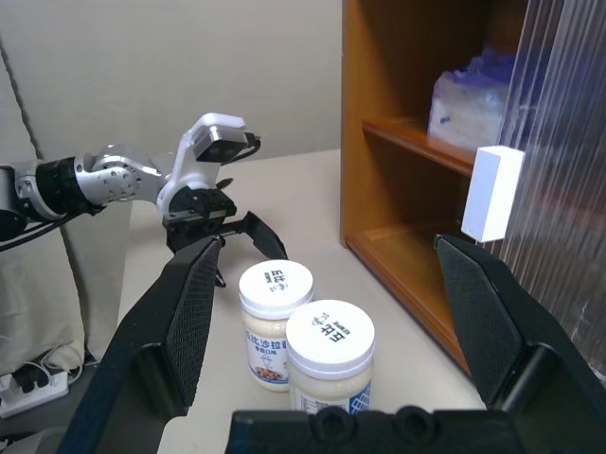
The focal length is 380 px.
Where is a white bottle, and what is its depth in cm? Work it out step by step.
Position in the image: (275, 286)
Edges: (276, 260), (276, 391)
Apparent span = 391 - 260 = 131 px
Real span ~ 10.1 cm
Distance from the camera = focal length * real span / apparent span = 380 * 10.1 / 131 = 29.3 cm
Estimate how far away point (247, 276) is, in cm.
27.8
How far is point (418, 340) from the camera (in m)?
0.34
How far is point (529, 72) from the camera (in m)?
0.20
